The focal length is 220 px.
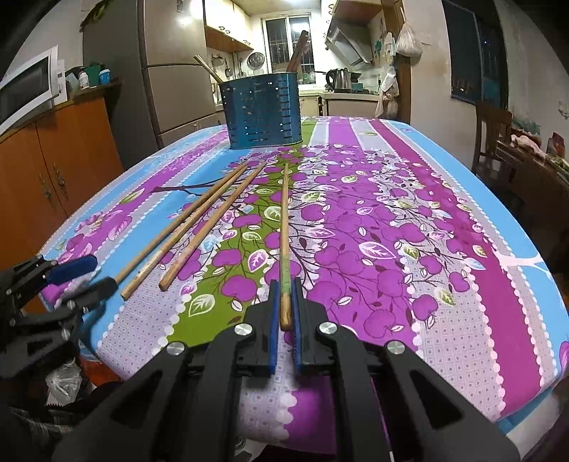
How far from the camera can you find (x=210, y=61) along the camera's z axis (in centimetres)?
201.0

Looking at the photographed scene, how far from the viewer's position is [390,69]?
1.077 meters

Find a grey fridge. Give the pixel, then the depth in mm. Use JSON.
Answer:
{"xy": [170, 95], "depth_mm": 800}

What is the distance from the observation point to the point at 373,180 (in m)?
0.246

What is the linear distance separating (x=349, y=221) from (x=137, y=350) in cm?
19.1

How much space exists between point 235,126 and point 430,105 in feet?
4.883

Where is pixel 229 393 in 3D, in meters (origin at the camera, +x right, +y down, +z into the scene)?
(-0.016, 0.046, 0.050)

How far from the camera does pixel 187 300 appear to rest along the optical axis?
134 mm

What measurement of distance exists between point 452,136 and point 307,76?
2672 mm

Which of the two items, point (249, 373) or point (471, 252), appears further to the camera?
point (471, 252)

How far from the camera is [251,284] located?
14.1 centimetres

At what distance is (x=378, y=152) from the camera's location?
12.92 inches

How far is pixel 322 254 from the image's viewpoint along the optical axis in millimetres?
156

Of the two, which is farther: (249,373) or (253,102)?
(253,102)

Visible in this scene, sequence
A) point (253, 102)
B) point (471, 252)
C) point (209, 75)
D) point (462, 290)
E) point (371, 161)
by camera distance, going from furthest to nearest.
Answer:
1. point (209, 75)
2. point (253, 102)
3. point (371, 161)
4. point (471, 252)
5. point (462, 290)

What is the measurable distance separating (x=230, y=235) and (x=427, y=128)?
1651 mm

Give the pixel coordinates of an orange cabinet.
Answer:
(53, 166)

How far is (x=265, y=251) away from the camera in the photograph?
0.165m

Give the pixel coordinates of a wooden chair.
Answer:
(492, 139)

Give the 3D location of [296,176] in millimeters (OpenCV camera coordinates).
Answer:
(14, -73, 267)

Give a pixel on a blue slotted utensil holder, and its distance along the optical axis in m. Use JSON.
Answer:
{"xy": [262, 111], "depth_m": 0.348}
